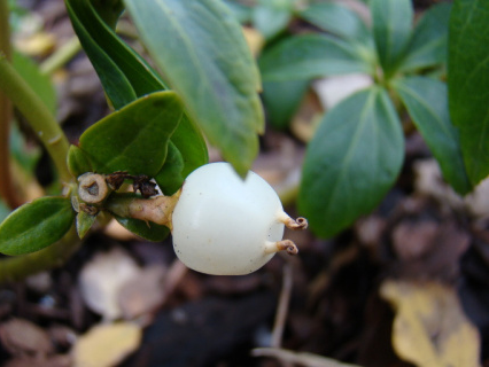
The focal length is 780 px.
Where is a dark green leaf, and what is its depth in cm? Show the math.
Position in the image: (351, 161)
Opposite edges: (317, 234), (385, 90)
Apparent size = √((385 − 317)² + (234 − 90)²) = 159 px
Actual size ≈ 3.4 cm
Depth = focal length × actual size ÷ apparent size = 780 × 3.4 ÷ 159 = 16.7 cm
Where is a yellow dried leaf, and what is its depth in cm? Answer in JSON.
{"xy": [105, 348], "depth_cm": 17.9}
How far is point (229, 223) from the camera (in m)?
0.11
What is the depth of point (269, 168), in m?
0.23
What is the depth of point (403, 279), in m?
0.18
